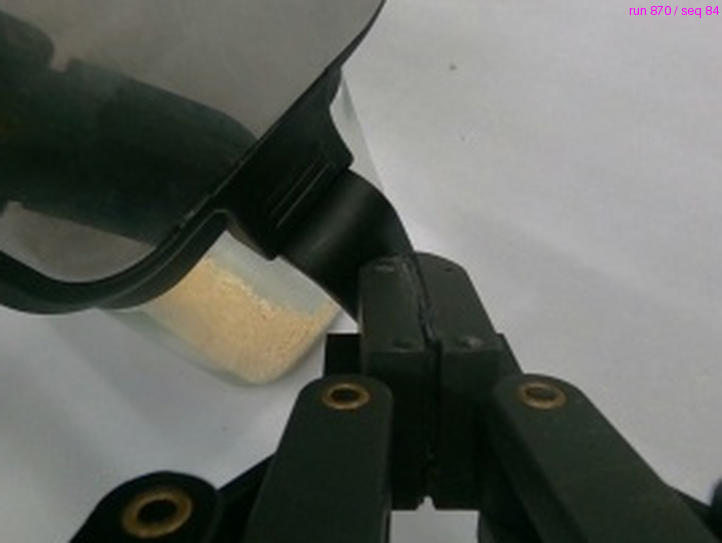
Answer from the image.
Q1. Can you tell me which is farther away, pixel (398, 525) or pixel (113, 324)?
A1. pixel (113, 324)

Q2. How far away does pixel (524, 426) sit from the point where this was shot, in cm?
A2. 6.5cm

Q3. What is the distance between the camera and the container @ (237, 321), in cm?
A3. 17.7cm

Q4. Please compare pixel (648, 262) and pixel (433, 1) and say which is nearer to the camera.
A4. pixel (648, 262)

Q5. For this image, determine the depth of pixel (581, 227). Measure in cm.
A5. 16.1cm

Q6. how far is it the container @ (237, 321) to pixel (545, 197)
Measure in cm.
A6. 9.8cm

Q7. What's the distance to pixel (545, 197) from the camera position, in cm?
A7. 16.8cm

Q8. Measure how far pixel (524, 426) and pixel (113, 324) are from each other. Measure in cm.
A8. 15.9cm

